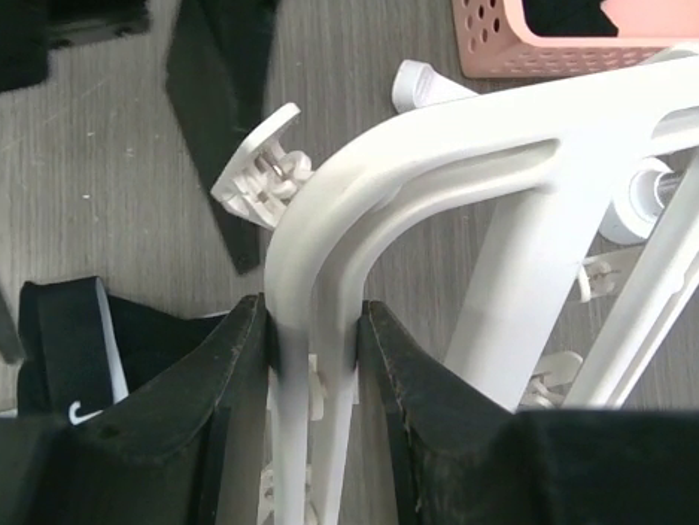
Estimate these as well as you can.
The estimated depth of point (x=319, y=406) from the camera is 15 centimetres.
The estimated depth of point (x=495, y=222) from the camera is 14 centimetres.
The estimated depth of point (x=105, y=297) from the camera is 33 centimetres.
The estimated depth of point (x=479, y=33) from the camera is 39 centimetres.
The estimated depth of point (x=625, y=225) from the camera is 42 centimetres.
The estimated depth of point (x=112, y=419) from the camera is 8 centimetres.
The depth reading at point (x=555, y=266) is 14 centimetres.
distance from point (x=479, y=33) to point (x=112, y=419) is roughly 36 centimetres
